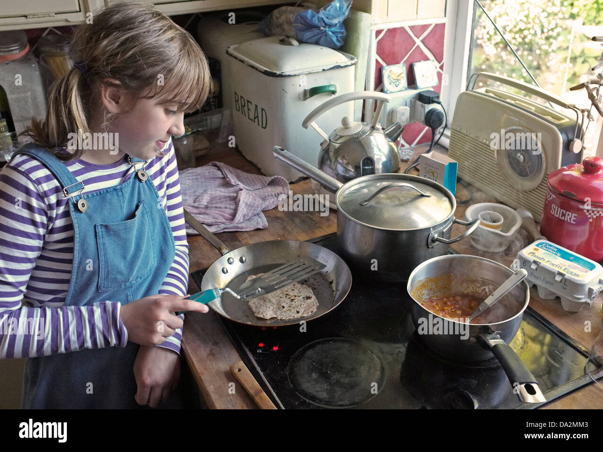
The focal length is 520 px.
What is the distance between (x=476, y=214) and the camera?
43.7 inches

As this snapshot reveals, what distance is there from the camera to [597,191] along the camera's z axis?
911 mm

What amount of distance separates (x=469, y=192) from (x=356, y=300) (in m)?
0.51

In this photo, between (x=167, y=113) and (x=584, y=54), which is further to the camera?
(x=584, y=54)

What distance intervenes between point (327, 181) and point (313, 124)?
0.26 metres

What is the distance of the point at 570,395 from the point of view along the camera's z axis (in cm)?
73

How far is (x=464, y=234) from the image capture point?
0.88 metres

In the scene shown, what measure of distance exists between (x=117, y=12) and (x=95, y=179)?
265mm

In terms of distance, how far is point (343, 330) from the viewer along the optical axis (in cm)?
87

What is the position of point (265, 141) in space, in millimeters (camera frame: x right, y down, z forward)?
(-95, -225, 1381)

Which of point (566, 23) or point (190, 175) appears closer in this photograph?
point (190, 175)

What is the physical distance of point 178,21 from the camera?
1.62m

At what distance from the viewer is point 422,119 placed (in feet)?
4.87

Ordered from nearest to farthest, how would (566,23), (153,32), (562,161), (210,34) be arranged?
(153,32) < (562,161) < (210,34) < (566,23)

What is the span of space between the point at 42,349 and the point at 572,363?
808 millimetres

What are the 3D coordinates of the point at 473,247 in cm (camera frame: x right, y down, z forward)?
(36, 4, 107)

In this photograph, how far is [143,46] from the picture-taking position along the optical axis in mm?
774

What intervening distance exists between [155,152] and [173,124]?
0.20ft

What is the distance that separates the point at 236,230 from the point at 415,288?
467 mm

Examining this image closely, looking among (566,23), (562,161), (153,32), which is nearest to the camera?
(153,32)

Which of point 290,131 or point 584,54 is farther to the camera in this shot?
point 584,54

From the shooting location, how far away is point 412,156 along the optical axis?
1457 mm

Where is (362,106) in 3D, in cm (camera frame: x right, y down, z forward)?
(18, -35, 151)
